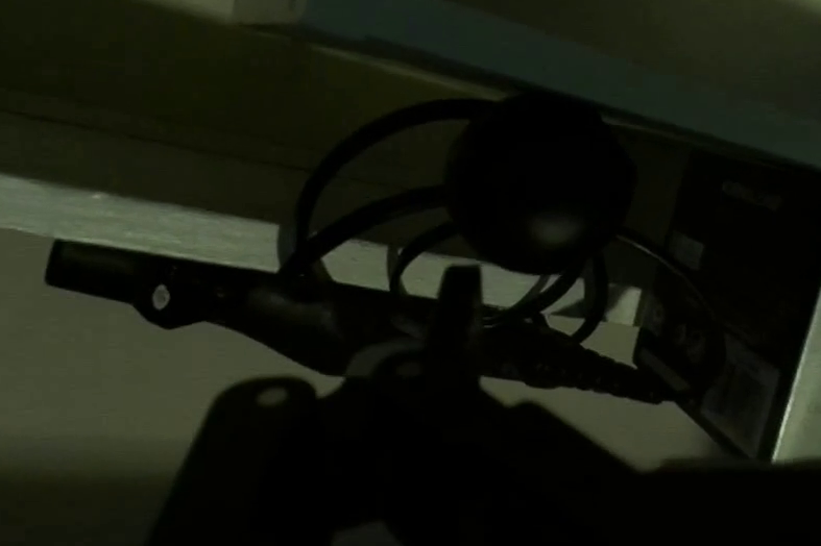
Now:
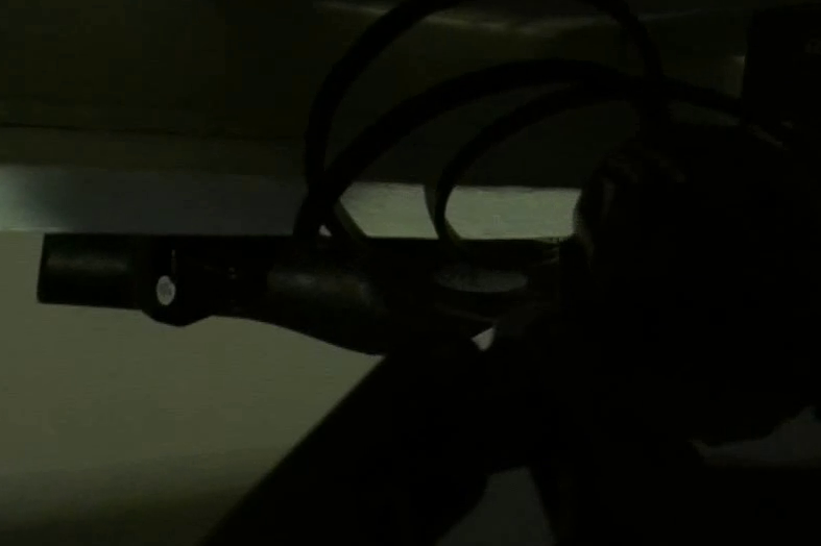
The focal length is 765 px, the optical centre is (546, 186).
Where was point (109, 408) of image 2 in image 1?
[77, 381]
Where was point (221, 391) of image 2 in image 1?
[182, 381]
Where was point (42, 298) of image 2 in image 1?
[48, 281]
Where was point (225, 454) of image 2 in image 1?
[174, 441]
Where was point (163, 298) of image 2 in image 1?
[157, 303]
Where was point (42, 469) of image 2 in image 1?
[5, 426]
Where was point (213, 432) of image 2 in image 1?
[166, 418]
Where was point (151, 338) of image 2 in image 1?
[128, 323]
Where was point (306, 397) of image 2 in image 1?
hidden
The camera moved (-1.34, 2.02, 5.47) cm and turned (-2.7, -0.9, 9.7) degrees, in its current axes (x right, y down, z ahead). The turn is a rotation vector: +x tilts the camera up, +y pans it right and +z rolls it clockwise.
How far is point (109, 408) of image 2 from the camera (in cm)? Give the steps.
In image 1: (77, 381)
Lens distortion: small
Without the rotation = (77, 381) rotated by (2.7, 0.9, -9.7) degrees = (135, 415)
Parallax in x = 135 - 109 = 26 px
Pixels from centre = 135 - 546 = -411 px
Depth = (focal length * move right - pixels from centre * move ahead) / parallax = (765 * (-1.34) - (-411) * 5.47) / 26 = (-1025.1 - (-2248.17)) / 26 = 1223.07 / 26 = 47.0 cm
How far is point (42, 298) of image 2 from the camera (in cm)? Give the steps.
In image 1: (48, 281)
Lens distortion: small
Without the rotation = (48, 281) rotated by (2.7, 0.9, -9.7) degrees = (88, 324)
Parallax in x = 88 - 42 = 46 px
Pixels from centre = 88 - 546 = -458 px
Depth = (focal length * move right - pixels from centre * move ahead) / parallax = (765 * (-1.34) - (-458) * 5.47) / 46 = (-1025.1 - (-2505.26)) / 46 = 1480.16 / 46 = 32.2 cm
